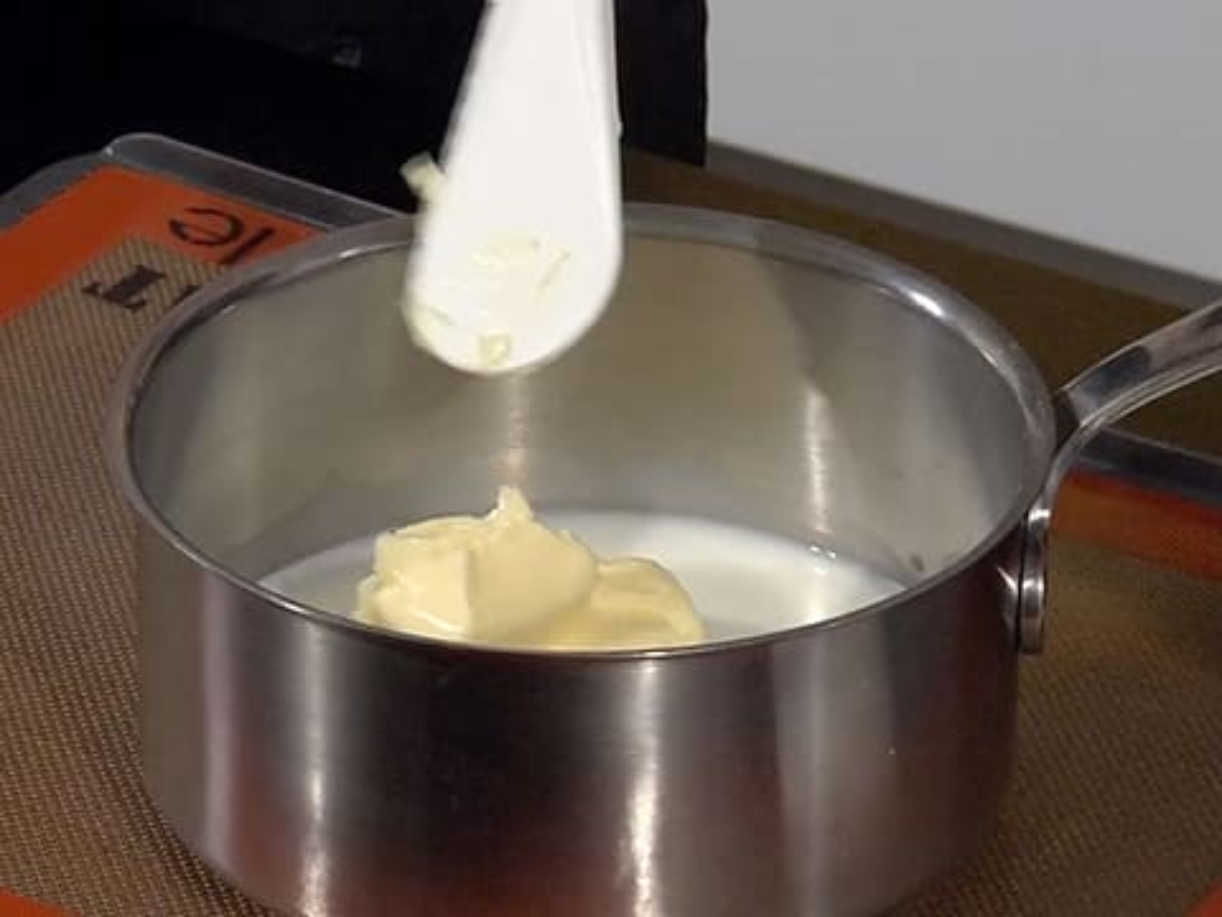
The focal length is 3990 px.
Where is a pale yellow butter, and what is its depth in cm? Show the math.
Pixel: (520, 587)
Edges: (375, 566), (693, 610)
Size in the image = √((693 - 375)² + (610 - 566)²) = 321 px
Actual size ≈ 5.4 cm
Distance = focal length · actual size / size in the image = 3990 · 5.4 / 321 = 67.1 cm
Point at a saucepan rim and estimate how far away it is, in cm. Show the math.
Pixel: (640, 227)
Edges: (113, 411), (1045, 388)
Size in the image = √((1045 - 113)² + (411 - 388)²) = 932 px
Actual size ≈ 17.0 cm
Distance = focal length · actual size / size in the image = 3990 · 17.0 / 932 = 72.8 cm
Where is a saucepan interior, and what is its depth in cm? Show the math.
Pixel: (607, 416)
Edges: (133, 408), (1042, 401)
Size in the image = √((1042 - 133)² + (408 - 401)²) = 909 px
Actual size ≈ 17.5 cm
Distance = focal length · actual size / size in the image = 3990 · 17.5 / 909 = 76.8 cm
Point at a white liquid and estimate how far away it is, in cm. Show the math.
Pixel: (683, 548)
Edges: (266, 579), (897, 584)
Size in the image = √((897 - 266)² + (584 - 579)²) = 631 px
Actual size ≈ 12.2 cm
Distance = focal length · actual size / size in the image = 3990 · 12.2 / 631 = 77.1 cm
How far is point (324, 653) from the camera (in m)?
0.62
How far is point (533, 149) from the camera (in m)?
0.70
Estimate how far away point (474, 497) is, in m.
0.79
